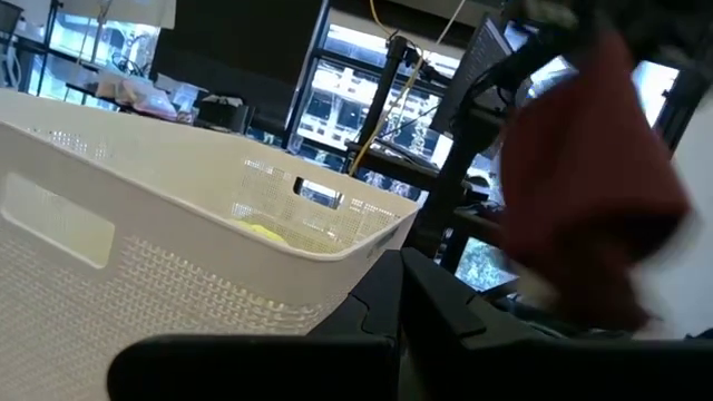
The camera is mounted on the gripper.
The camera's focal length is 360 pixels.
[request] Between the point at (90, 145) and the point at (451, 223), which is nearer the lens?
[reply] point at (90, 145)
[request] What's the depth to the point at (423, 169) in centimetres?
[reply] 112.1
[request] How much farther away does the point at (273, 276) sit than the point at (460, 322) in centimetres?
[reply] 8.9
[request] How much farther than the point at (215, 269) is the point at (20, 246) from the camera in centimetres?
[reply] 3.2
